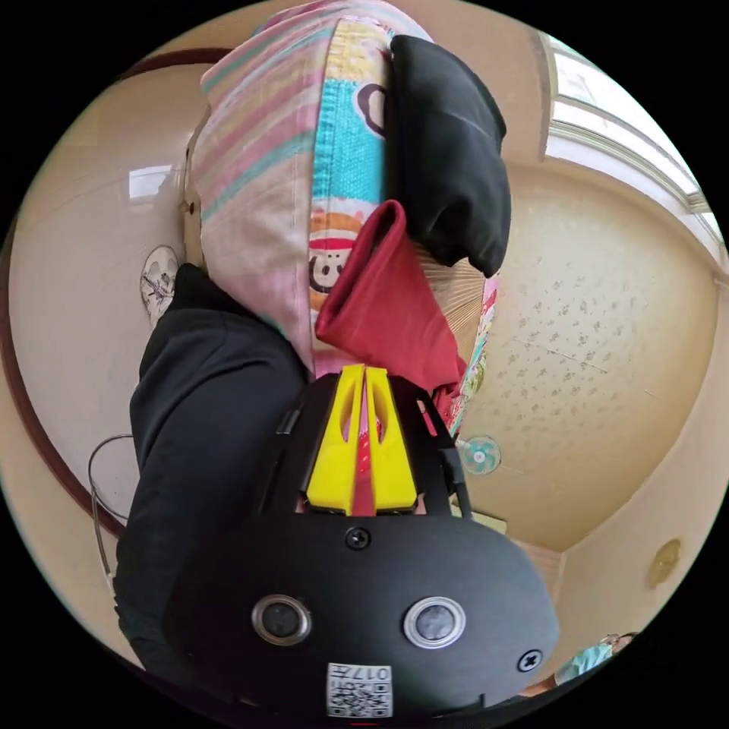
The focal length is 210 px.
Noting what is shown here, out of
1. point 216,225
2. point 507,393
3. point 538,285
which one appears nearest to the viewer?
point 216,225

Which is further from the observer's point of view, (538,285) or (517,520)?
(517,520)

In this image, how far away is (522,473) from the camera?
6.748ft

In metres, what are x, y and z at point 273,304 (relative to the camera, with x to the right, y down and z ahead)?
(-0.131, -0.094, 0.279)

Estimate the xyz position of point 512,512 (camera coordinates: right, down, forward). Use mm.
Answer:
(2138, 2077, 2324)

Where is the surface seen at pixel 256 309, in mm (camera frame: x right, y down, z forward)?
(-177, -99, 309)

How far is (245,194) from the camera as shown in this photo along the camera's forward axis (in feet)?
0.715

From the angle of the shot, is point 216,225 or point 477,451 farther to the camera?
point 477,451

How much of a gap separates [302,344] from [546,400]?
91.66 inches

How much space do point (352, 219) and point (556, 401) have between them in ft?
7.769

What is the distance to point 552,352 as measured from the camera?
59.01 inches

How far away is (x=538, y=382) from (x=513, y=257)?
3.797ft

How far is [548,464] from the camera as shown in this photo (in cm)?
181.3

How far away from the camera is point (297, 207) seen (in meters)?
0.196

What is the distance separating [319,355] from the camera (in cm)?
28.4

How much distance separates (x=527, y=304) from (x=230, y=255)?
80.25 inches

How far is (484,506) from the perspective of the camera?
2584 mm

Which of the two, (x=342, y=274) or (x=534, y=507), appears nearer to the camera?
(x=342, y=274)

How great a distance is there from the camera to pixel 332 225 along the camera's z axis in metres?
0.209

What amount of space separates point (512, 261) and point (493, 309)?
1.500 feet

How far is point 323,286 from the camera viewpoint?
244 millimetres

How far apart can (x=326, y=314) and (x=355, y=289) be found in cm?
4.4

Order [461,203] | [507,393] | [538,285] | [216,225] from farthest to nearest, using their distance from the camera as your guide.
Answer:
[507,393], [538,285], [216,225], [461,203]
